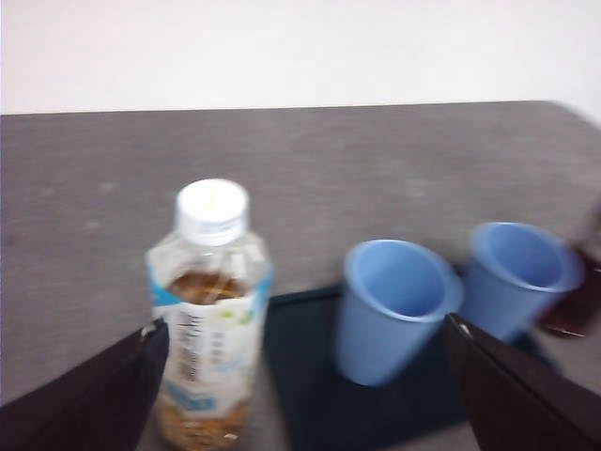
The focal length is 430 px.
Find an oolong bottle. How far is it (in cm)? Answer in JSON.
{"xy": [209, 268], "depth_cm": 20.8}
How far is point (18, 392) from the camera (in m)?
0.324
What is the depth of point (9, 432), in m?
0.070
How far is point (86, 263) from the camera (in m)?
0.430
